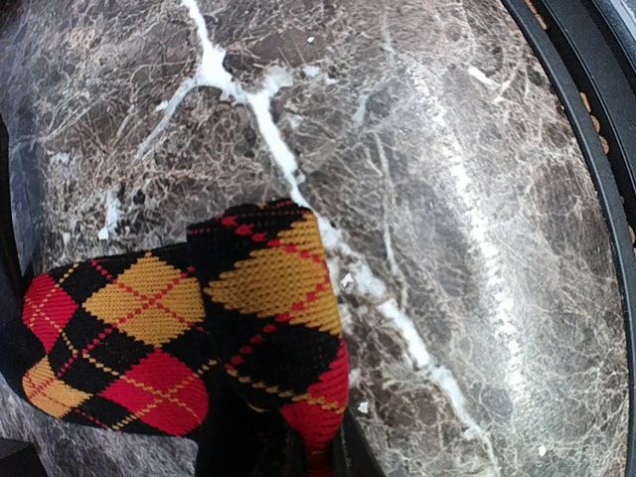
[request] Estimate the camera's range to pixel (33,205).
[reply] 5.1 inches
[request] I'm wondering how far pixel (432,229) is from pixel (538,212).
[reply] 1.4 inches
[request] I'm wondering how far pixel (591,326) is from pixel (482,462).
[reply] 2.4 inches
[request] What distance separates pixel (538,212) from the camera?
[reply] 3.6 inches
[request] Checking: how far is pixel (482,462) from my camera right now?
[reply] 3.6 inches
